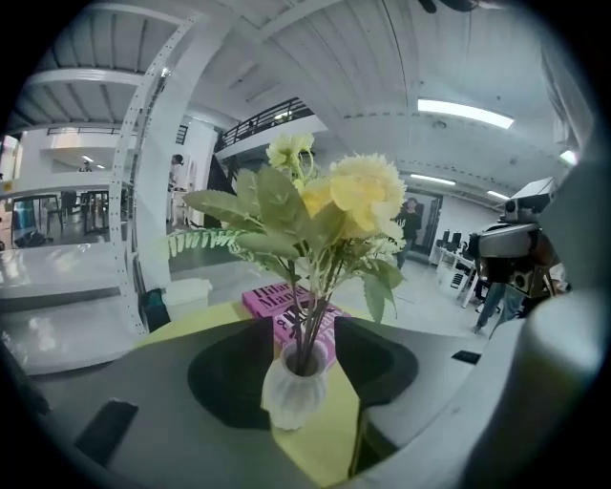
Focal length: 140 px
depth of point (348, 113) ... 2.01 metres
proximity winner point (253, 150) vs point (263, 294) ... point (263, 294)
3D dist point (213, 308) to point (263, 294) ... 0.13 metres
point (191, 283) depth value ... 0.82 metres
